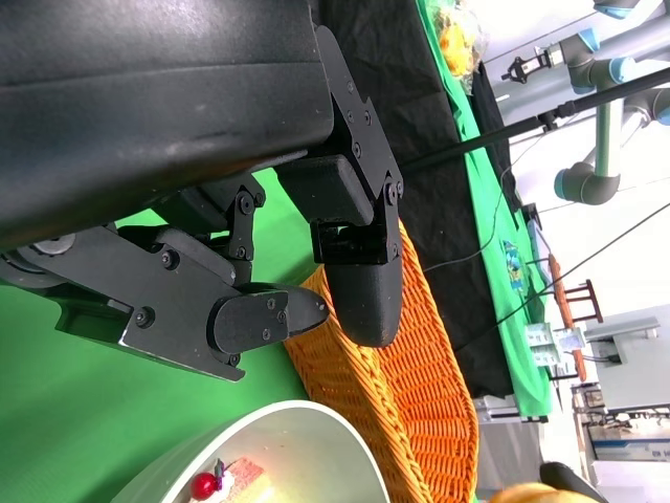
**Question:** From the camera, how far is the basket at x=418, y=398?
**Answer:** 49.3 cm

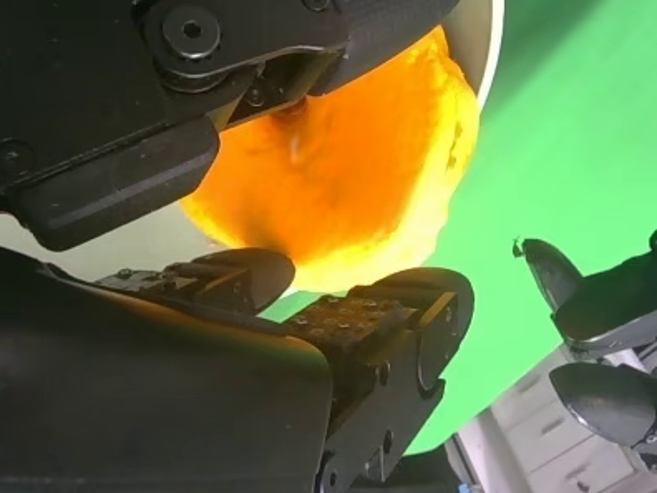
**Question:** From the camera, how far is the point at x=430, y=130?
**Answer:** 17.5 cm

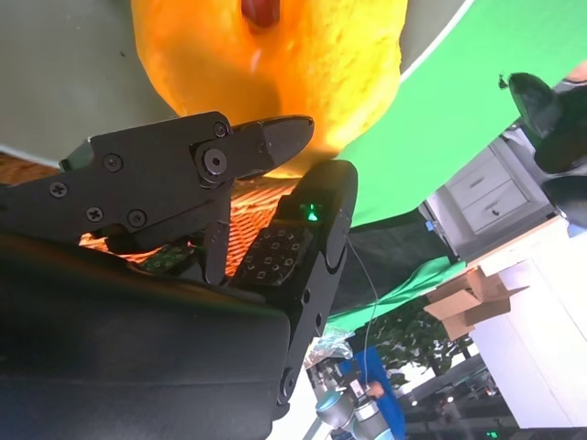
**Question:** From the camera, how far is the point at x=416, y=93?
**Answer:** 35.7 cm

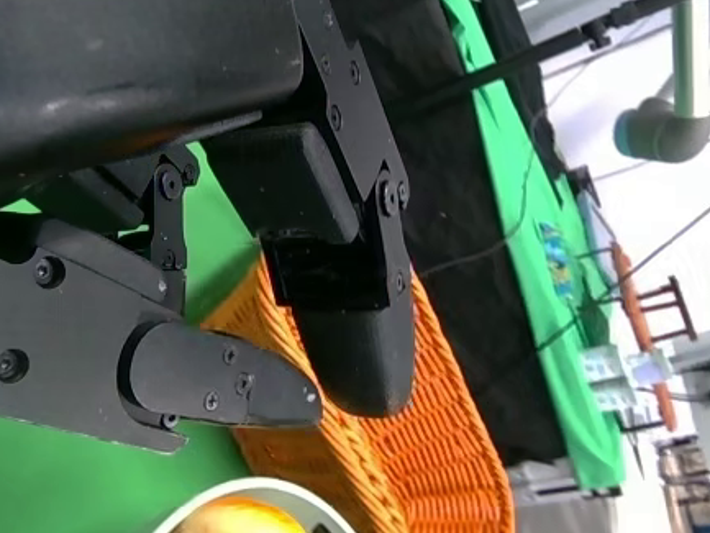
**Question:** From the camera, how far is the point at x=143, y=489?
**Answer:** 30.3 cm

